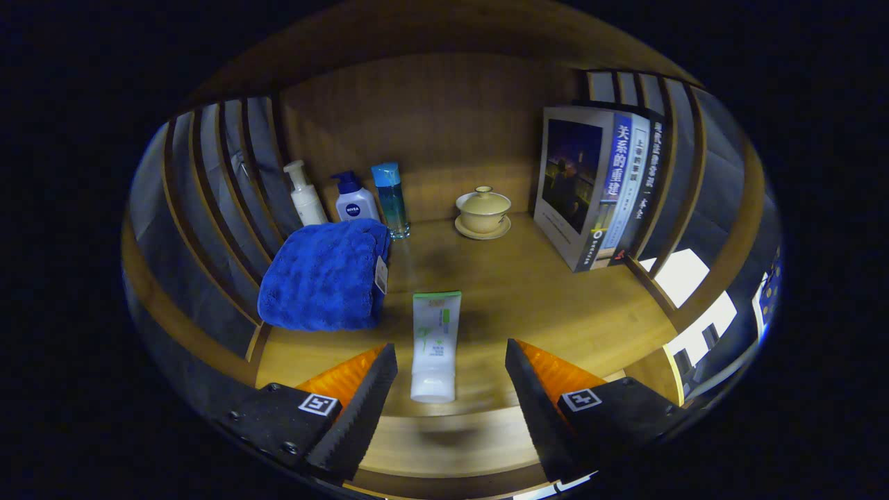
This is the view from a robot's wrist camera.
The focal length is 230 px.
Teleop here, how wide is the white tube at (436, 306) so I can set the jaws?
1. 0.04 m
2. 0.09 m
3. 0.18 m
1.

Compute the norm of the vector from the blue towel at (319, 292) to the white tube at (436, 306).
1. 0.14 m
2. 0.24 m
3. 0.41 m
1.

What depth does the camera see the white tube at (436, 306) at?
1. 0.27 m
2. 0.18 m
1.

